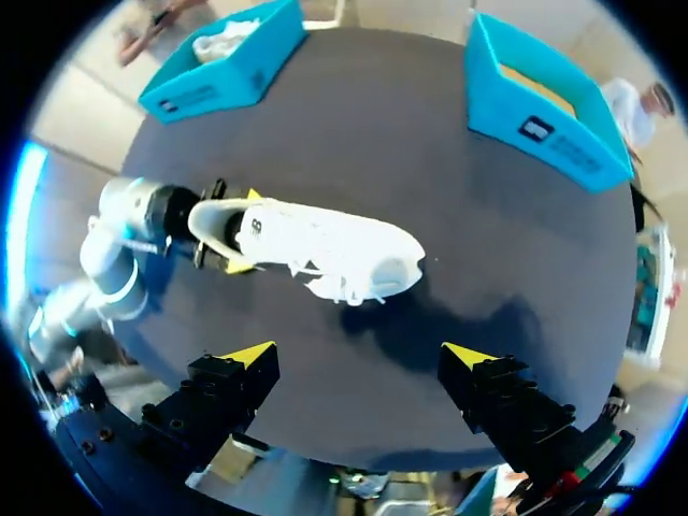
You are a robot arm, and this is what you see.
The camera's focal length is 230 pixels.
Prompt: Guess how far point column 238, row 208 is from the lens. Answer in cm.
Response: 25.5

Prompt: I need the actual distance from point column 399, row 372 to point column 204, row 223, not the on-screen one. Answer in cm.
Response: 33.1

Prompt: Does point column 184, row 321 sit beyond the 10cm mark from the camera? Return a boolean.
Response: True

